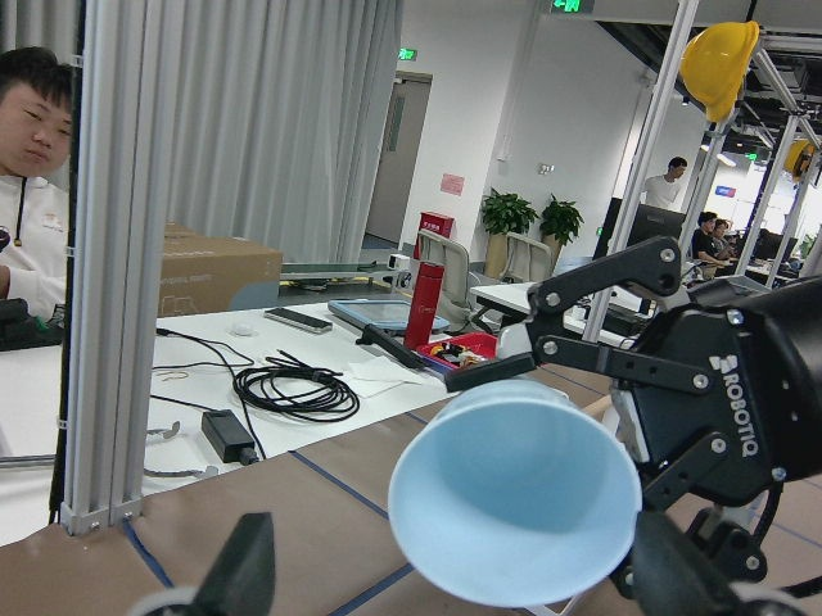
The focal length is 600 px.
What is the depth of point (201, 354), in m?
1.197
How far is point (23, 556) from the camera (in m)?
0.512
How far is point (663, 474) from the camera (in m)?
0.236
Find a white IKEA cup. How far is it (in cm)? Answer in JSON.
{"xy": [515, 494], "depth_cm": 22.4}
